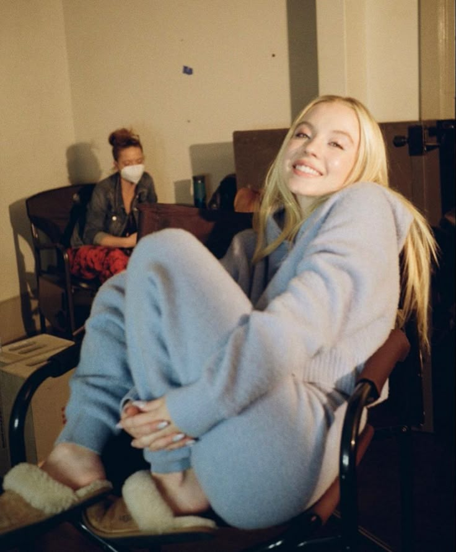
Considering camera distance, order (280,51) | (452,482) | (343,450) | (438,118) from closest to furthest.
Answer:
(343,450), (452,482), (438,118), (280,51)

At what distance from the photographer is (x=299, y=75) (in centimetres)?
334

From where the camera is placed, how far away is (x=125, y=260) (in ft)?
10.7

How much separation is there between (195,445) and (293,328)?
0.24m

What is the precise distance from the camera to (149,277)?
105cm

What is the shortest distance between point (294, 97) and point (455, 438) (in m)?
1.97

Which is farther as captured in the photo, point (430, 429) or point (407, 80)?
point (407, 80)

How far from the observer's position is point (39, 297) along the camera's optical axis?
3.51m

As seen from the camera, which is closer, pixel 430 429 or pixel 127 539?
pixel 127 539

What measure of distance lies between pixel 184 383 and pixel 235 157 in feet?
6.90

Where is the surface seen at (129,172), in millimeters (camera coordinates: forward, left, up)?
(3482, 509, 536)

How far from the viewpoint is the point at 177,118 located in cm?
381

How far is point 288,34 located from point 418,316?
228 cm

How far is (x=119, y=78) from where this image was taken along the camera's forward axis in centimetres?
395

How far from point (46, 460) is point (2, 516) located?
0.15m

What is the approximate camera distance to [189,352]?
1.02m

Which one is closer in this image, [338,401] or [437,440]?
[338,401]

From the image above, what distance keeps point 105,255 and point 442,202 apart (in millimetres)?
1624

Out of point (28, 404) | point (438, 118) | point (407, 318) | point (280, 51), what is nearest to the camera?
point (28, 404)

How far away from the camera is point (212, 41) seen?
11.8ft

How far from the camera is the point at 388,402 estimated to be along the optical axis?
6.77 feet

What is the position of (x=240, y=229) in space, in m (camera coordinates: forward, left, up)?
(1.61, -0.03, 0.11)

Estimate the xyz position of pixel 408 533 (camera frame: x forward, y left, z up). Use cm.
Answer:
(146, -39, -56)
